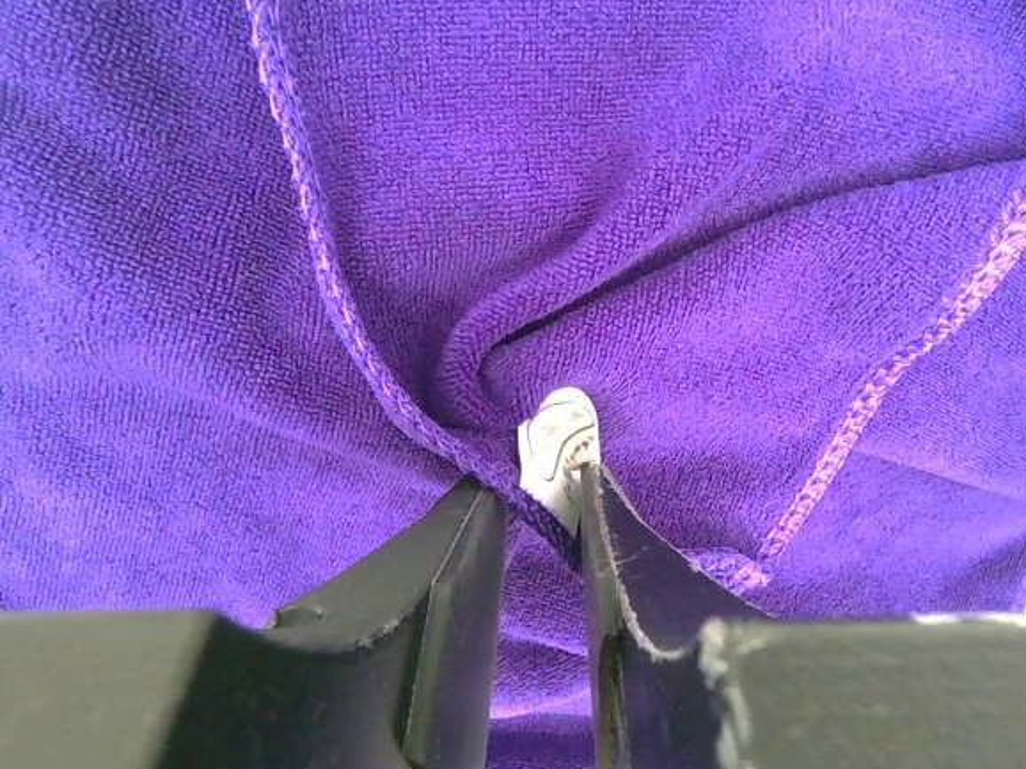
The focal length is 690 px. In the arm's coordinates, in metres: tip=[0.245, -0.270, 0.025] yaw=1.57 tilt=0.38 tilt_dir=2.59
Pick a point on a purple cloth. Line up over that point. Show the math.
Purple cloth: pixel (778, 190)
Going straight down, the gripper lands at: (541, 475)
Gap right in the image ≈ 0.046 m
Gap up in the image ≈ 0.059 m
Image right, in the arm's axes = (cos(yaw), sin(yaw)) = (cos(1.57), sin(1.57)) = (0.001, 1.000)
Image up, in the arm's axes = (-sin(yaw), cos(yaw)) = (-1.000, 0.001)
Move = gap right × image right + gap up × image up = 0.046 × (0.001, 1.000) + 0.059 × (-1.000, 0.001) = (-0.059, 0.046) m
New position = tip + move = (0.245, -0.270) + (-0.059, 0.046) = (0.186, -0.224) m
Length of the move = √((-0.059)² + 0.046²) = 0.075 m
Lined up to begin with (within 0.02 m)? 0.075 ≥ 0.02, so no
